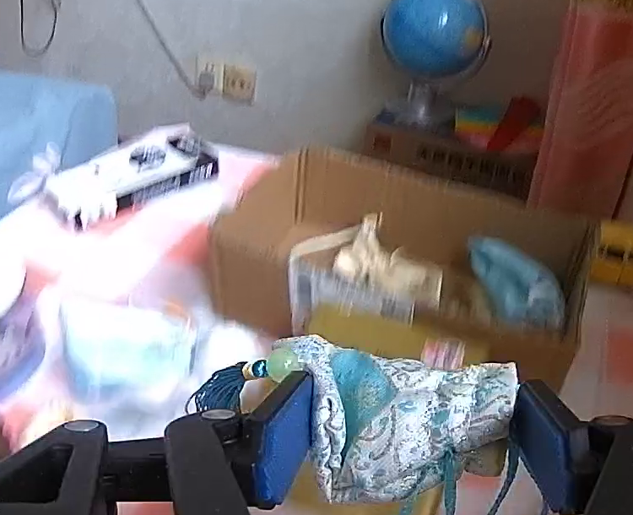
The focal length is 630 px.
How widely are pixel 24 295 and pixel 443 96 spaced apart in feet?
3.595

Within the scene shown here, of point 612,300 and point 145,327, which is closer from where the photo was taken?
point 145,327

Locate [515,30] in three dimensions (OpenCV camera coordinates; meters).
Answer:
(0.400, -0.472, 1.197)

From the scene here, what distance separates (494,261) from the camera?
15.61 inches

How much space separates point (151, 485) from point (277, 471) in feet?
0.069

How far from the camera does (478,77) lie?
1273 millimetres

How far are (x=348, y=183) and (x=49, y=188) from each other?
26.4 cm

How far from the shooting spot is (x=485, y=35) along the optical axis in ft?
3.579

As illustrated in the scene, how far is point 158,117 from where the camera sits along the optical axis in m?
1.639

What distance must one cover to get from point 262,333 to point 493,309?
0.480ft

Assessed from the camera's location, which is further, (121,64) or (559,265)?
(121,64)

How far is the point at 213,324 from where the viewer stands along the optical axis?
413 mm

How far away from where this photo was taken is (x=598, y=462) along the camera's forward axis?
3.51 inches

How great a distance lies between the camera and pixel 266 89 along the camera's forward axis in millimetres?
1476

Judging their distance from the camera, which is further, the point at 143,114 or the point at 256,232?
the point at 143,114

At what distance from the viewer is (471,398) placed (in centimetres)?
12.8

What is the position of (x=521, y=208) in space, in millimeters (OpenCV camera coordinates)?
(141, -34, 420)
